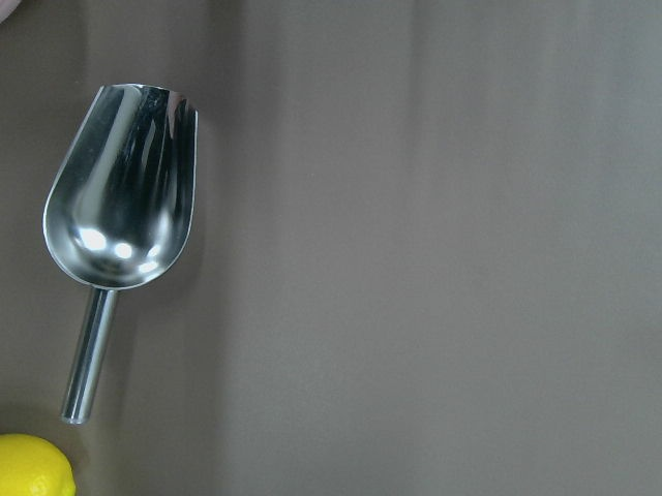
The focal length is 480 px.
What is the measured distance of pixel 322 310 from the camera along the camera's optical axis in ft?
1.221

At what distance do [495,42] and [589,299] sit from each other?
20.9 centimetres

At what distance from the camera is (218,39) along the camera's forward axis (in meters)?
0.347

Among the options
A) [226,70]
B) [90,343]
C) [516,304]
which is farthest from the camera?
[516,304]

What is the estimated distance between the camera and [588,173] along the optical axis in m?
0.363

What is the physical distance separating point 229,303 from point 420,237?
0.512 ft

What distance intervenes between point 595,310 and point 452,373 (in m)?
0.123

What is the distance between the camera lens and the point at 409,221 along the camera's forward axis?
1.198ft

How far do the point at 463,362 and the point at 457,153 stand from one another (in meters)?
0.163

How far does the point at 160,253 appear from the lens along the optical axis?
1.071ft

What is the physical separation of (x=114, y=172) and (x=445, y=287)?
255 mm

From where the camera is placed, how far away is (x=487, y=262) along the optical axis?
370mm

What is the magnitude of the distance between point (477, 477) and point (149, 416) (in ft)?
0.885

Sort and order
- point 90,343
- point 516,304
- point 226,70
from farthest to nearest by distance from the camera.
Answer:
point 516,304 → point 226,70 → point 90,343

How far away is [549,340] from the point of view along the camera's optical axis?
1.242 ft

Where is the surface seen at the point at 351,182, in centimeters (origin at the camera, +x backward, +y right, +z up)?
(-36.1, 1.4, 4.8)

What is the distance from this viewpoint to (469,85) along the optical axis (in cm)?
35.4

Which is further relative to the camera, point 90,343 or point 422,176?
point 422,176

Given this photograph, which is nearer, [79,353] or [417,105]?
[79,353]

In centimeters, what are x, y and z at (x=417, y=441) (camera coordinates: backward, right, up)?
(-38.6, 6.9, -15.8)

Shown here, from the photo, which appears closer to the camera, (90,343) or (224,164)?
(90,343)

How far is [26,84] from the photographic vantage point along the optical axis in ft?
1.142

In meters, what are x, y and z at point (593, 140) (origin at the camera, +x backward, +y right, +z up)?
(-0.360, 0.197, 0.080)
